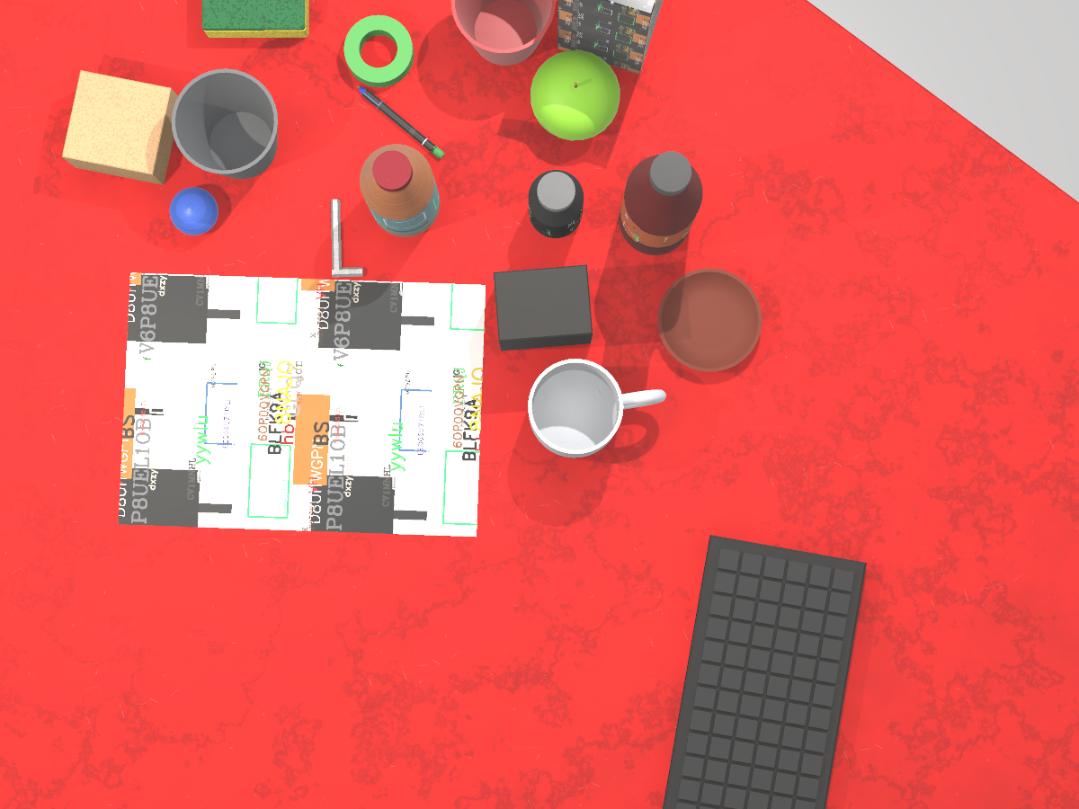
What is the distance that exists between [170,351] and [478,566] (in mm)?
313

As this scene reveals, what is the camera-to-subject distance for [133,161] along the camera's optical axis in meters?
1.743

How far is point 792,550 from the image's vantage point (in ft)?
5.773

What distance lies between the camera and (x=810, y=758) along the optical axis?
1744 mm

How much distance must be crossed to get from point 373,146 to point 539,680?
0.467m

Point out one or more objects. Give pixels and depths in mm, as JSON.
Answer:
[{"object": "block", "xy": [543, 307], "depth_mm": 1701}]

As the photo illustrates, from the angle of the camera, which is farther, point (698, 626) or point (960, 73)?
point (960, 73)

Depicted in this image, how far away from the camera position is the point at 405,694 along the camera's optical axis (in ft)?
5.793

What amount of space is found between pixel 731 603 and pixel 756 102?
42.0 centimetres

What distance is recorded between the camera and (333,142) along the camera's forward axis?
179.6 centimetres

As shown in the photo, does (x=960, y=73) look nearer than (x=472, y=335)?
No

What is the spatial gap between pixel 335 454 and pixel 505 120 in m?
0.314

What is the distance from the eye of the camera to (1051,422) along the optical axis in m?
1.779

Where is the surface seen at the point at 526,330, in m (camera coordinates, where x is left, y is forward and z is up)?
(0.010, 1.700, 0.059)

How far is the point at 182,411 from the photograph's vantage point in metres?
1.781

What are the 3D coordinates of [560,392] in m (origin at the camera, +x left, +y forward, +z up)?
(-0.018, 1.778, 0.010)

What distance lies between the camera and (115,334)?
5.859 ft
